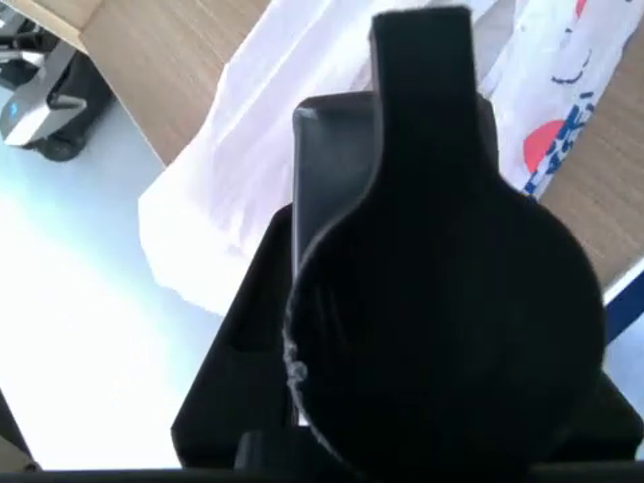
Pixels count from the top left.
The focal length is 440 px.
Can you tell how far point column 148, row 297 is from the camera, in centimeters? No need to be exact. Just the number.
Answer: 140
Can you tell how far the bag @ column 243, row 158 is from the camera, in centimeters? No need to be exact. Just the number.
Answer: 27
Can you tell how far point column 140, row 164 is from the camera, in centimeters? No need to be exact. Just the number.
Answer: 154
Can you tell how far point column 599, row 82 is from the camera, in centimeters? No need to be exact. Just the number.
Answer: 21
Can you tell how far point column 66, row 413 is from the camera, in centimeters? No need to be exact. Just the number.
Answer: 143
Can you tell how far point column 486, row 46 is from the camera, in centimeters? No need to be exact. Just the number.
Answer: 27
